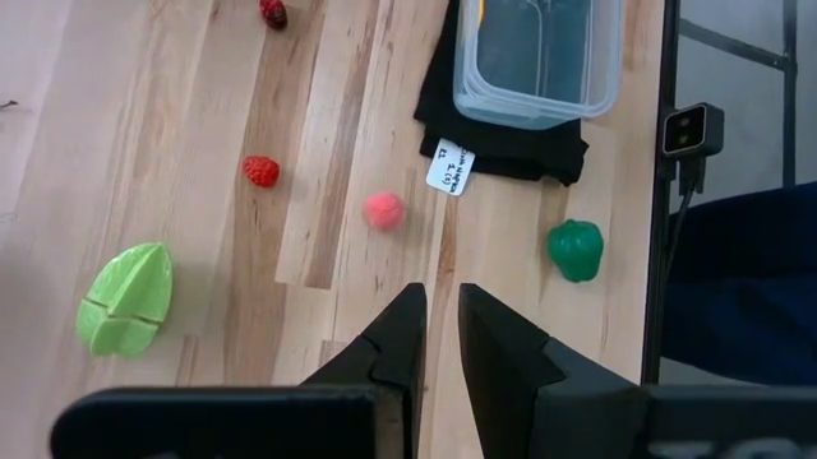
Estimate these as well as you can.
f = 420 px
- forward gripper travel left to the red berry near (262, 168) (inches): 8
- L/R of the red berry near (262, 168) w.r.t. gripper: left
